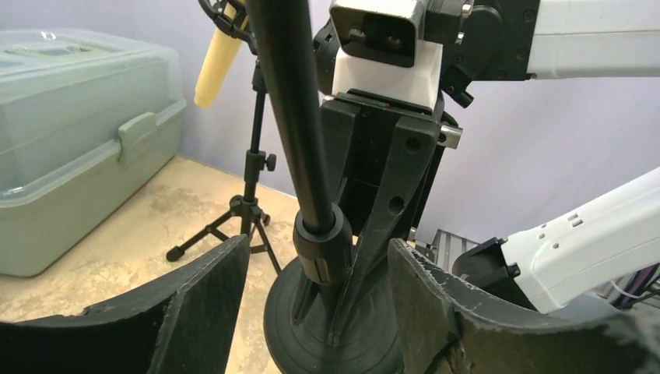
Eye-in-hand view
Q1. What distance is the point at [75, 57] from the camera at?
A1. 431 mm

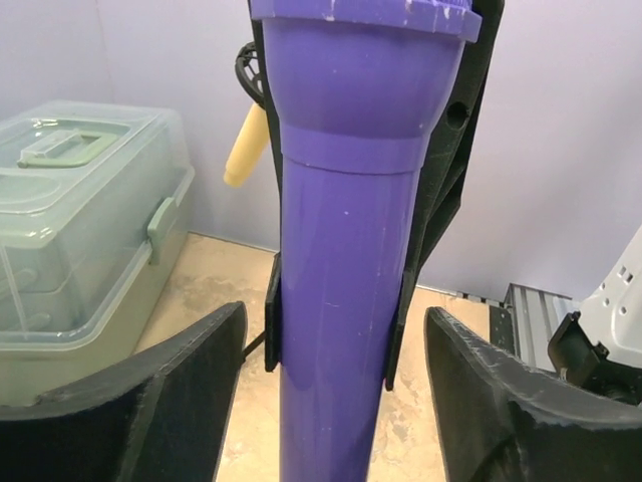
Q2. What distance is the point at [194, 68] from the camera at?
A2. 712 mm

